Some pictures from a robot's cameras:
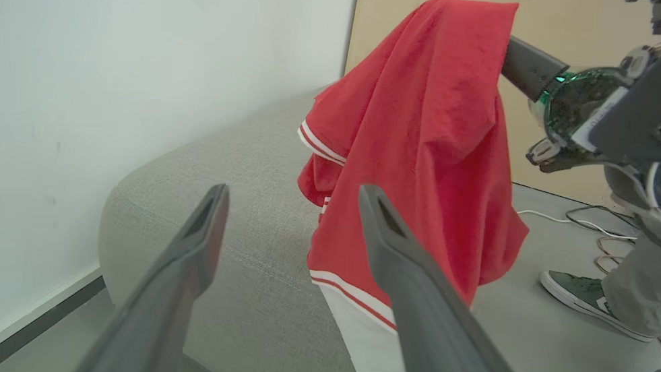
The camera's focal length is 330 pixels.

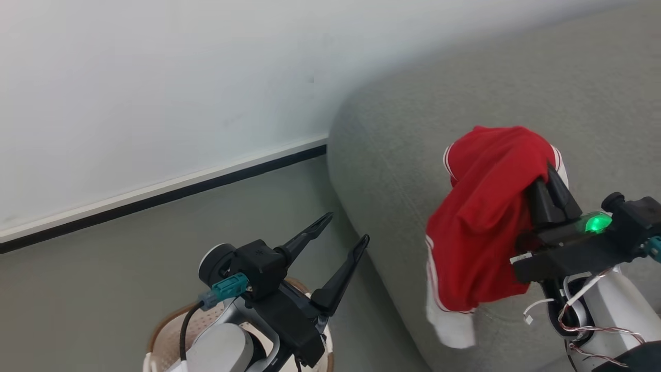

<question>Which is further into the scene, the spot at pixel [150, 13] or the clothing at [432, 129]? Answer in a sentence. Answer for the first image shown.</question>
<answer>It's the spot at pixel [150, 13].</answer>
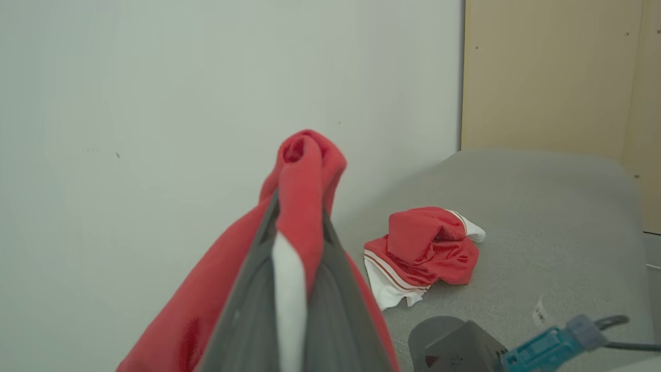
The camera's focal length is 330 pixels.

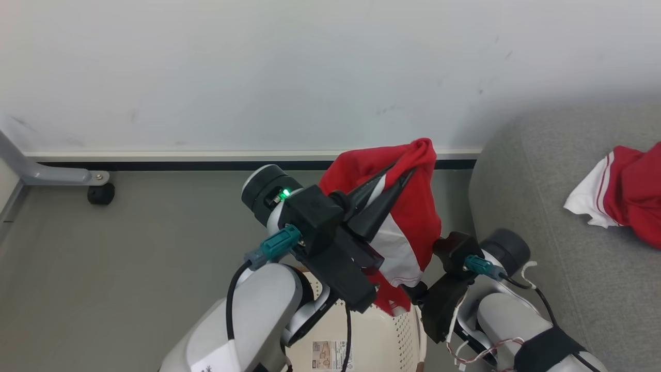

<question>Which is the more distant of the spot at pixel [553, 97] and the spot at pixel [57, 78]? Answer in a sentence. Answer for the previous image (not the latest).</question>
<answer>It's the spot at pixel [553, 97].</answer>
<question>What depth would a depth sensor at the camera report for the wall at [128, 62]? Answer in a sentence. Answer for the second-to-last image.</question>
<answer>I'd say 0.474m.</answer>
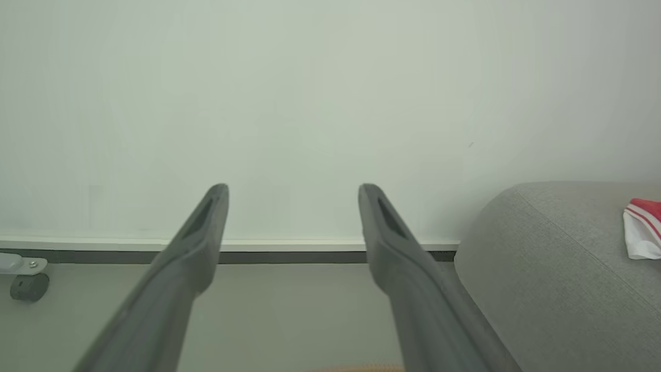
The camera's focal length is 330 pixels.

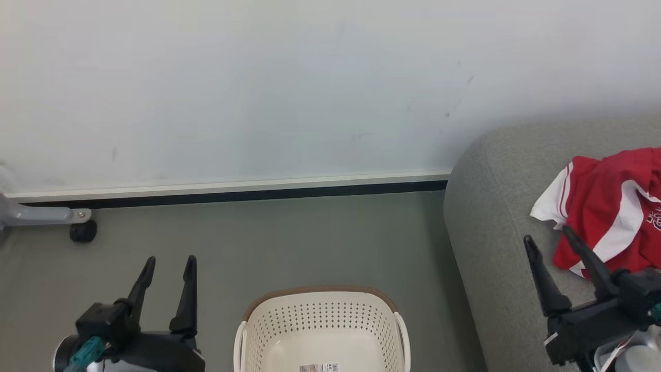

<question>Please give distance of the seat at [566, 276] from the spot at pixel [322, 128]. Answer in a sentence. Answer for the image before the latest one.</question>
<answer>I'd say 0.461m.</answer>
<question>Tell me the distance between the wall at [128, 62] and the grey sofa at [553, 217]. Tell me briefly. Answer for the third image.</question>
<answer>Roughly 0.845m.</answer>
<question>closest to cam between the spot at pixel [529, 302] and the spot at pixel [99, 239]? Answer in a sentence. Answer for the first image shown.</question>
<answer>The nearer one is the spot at pixel [99, 239].</answer>
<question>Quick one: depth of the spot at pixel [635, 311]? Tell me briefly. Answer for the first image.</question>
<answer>Approximately 0.797m.</answer>
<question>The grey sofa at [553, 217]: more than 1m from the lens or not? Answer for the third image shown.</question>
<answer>No</answer>
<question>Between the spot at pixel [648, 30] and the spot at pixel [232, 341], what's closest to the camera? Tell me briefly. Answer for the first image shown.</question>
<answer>Should be the spot at pixel [232, 341].</answer>
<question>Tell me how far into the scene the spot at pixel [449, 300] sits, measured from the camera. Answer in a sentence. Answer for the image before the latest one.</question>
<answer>The depth is 0.075m.</answer>
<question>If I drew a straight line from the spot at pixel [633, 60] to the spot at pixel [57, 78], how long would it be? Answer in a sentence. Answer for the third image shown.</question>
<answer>My estimate is 1.620m.</answer>
